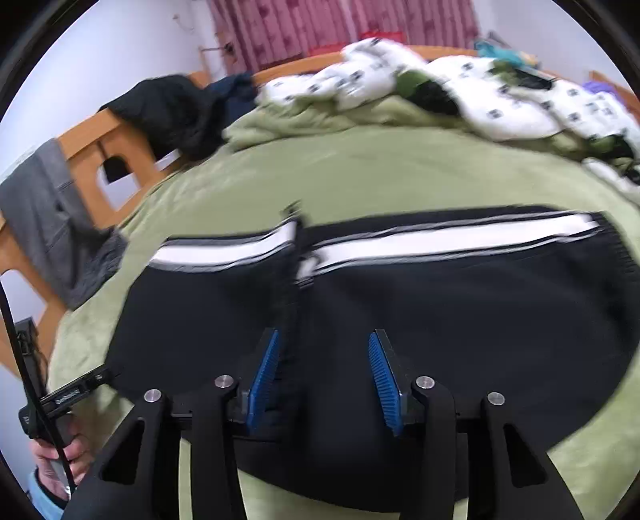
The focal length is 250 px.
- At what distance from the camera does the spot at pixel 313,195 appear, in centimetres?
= 39.0
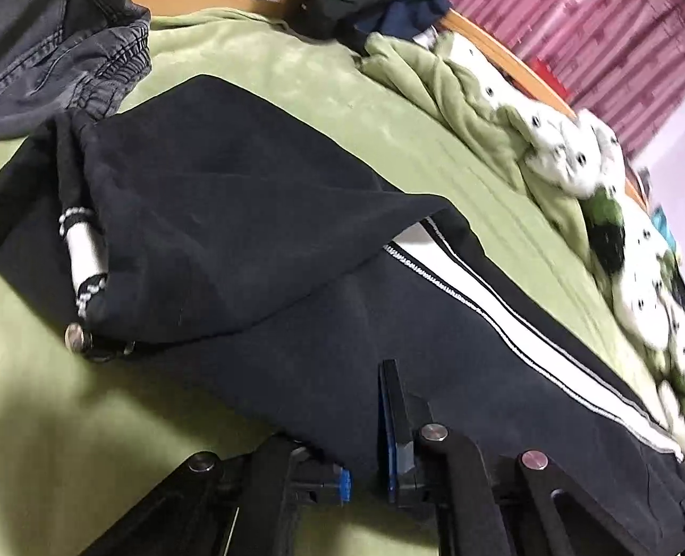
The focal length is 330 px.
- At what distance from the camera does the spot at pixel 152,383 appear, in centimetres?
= 11.1
